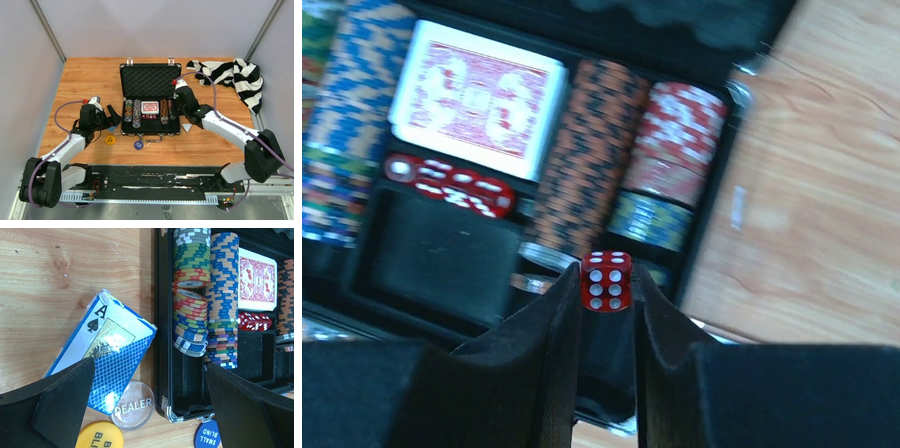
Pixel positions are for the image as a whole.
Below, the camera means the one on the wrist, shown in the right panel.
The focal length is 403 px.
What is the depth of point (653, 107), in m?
0.215
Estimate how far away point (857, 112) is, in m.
0.248
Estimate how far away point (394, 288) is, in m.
0.262
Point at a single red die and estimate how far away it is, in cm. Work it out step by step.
Pixel: (607, 280)
Opposite edges: (606, 251), (606, 312)
Span in the image = 312 - 251 = 61 px
Physical span ≈ 2.2 cm
Distance from the camera = focal length · physical span / span in the image = 403 · 2.2 / 61 = 14.5 cm
